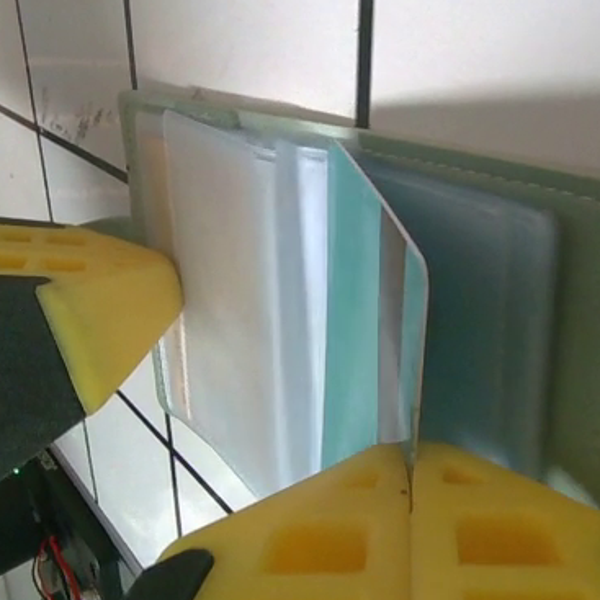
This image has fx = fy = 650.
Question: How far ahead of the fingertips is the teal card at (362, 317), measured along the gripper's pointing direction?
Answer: About 1.3 inches.

